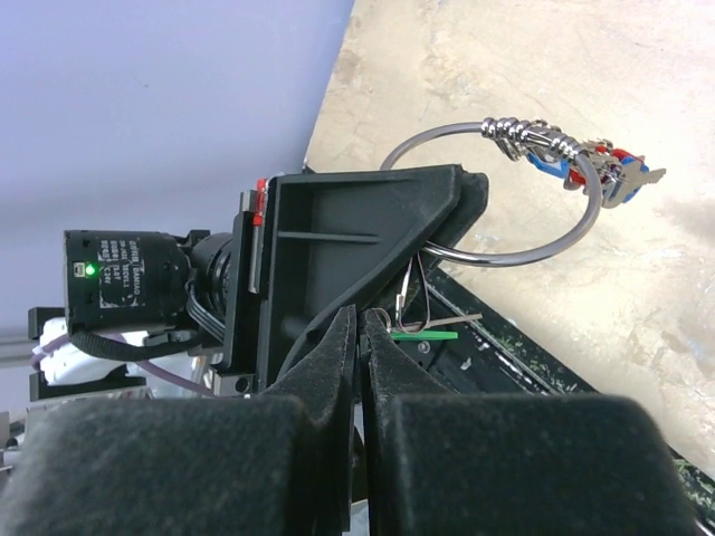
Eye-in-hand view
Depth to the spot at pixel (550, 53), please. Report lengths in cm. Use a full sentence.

In this image, the depth of the spot at pixel (550, 53) is roughly 38.6cm.

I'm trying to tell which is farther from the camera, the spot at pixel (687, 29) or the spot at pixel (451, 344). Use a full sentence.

Between the spot at pixel (687, 29) and the spot at pixel (451, 344), the one lying at greater depth is the spot at pixel (451, 344).

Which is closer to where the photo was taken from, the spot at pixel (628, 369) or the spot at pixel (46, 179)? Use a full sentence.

Between the spot at pixel (46, 179) and the spot at pixel (628, 369), the nearer to the camera turns out to be the spot at pixel (628, 369).

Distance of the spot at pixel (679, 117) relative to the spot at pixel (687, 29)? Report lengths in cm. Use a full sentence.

The segment joining the spot at pixel (687, 29) and the spot at pixel (679, 117) has a length of 6.2cm.

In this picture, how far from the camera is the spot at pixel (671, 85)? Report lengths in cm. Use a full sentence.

In this image, the depth of the spot at pixel (671, 85) is roughly 31.8cm.

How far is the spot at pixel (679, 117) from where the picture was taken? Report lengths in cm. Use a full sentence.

The depth of the spot at pixel (679, 117) is 31.5cm.

